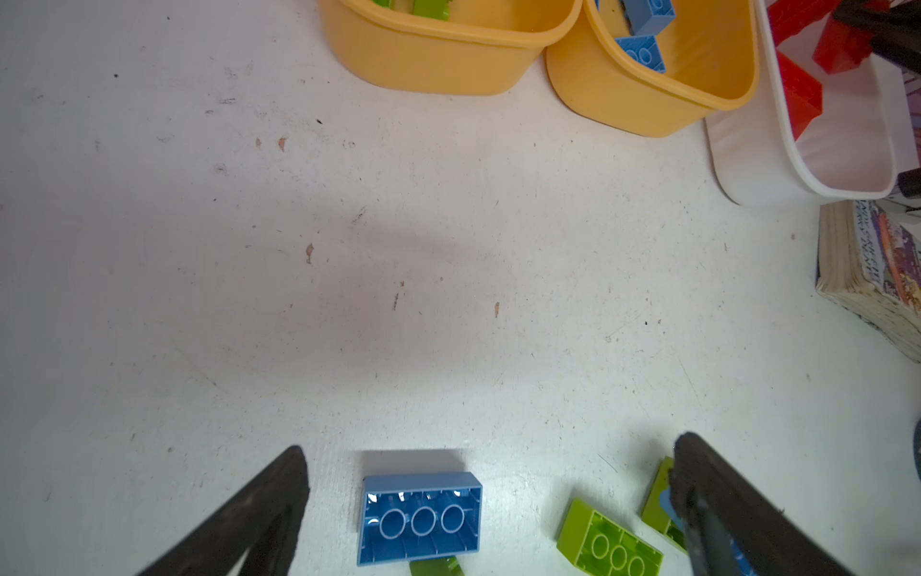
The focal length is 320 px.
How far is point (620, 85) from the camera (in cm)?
22.4
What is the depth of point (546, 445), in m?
0.220
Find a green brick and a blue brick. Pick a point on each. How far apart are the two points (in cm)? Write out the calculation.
Green brick: at (596, 545), depth ≈ 20.5 cm
Blue brick: at (420, 510), depth ≈ 17.1 cm
Gap across the image ≈ 11.6 cm
Depth gap = 20.5 - 17.1 = 3.4 cm
Straight-line distance = sqrt(gap across the image^2 + depth gap^2) = sqrt(11.6^2 + 3.4^2) = 12.1 cm
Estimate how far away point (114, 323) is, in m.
0.157
